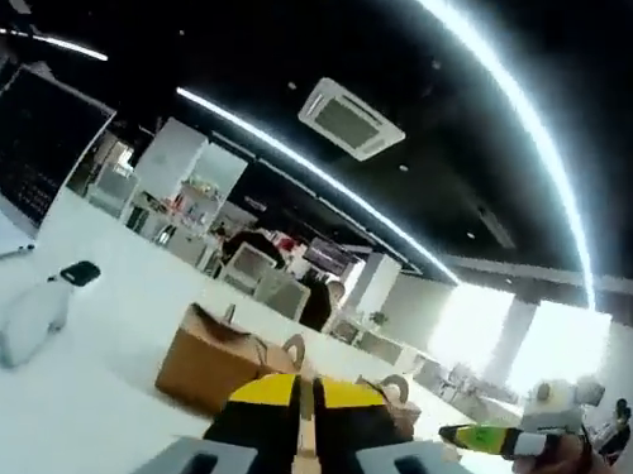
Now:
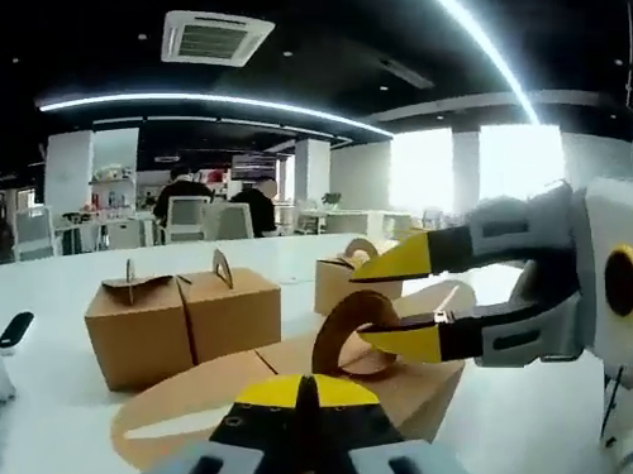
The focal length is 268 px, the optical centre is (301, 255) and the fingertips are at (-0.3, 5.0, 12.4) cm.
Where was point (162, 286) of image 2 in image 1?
[244, 338]
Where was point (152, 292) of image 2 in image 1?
[236, 339]
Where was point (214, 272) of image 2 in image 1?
[284, 349]
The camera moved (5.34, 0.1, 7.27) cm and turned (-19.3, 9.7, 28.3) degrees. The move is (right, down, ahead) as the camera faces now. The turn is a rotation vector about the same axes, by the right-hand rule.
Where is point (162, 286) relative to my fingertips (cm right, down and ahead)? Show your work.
Match in image 1: (244, 338)
Lens distortion: too large to triangulate
Depth ≈ 25.8 cm
Right of the camera ≈ -14.8 cm
Down from the camera ≈ 3.3 cm
Offset = (right, down, depth) − fingertips = (-14.8, 3.3, 25.8) − (-0.3, 5.0, 12.4) = (-14.5, -1.7, 13.4) cm
Would closing now pinch that exact spot? no
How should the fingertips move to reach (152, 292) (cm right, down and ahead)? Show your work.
Match in image 1: (236, 339)
Lens distortion: too large to triangulate
Depth ≈ 23.7 cm
Right of the camera ≈ -14.9 cm
Down from the camera ≈ 3.7 cm
Offset = (right, down, depth) − fingertips = (-14.9, 3.7, 23.7) − (-0.3, 5.0, 12.4) = (-14.6, -1.3, 11.3) cm
Would closing now pinch that exact spot? no
